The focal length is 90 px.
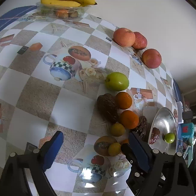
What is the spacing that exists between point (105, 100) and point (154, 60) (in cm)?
25.6

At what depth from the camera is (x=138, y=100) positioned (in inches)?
8.79

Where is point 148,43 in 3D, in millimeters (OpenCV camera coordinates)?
(250, -276, 350)

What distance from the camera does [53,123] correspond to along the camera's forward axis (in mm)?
130

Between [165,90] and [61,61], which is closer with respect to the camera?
[61,61]

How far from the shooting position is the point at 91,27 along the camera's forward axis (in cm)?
24.7

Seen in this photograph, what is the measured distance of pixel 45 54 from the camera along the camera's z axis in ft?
0.508

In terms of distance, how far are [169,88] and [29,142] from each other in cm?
55.4

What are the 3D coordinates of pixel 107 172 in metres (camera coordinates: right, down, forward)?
(0.020, 0.144, 0.137)

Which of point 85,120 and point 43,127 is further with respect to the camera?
point 85,120

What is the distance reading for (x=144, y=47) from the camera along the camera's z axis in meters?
0.290

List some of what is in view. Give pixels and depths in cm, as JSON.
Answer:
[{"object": "small yellow fruit", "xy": [114, 149], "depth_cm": 14.0}]

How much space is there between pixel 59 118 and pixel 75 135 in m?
0.038

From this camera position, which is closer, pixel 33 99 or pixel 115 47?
pixel 33 99

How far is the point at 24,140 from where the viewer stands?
0.322 ft

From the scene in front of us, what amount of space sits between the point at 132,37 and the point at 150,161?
308 mm

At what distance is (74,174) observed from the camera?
11.3 centimetres

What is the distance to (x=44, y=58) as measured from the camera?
15.2 centimetres
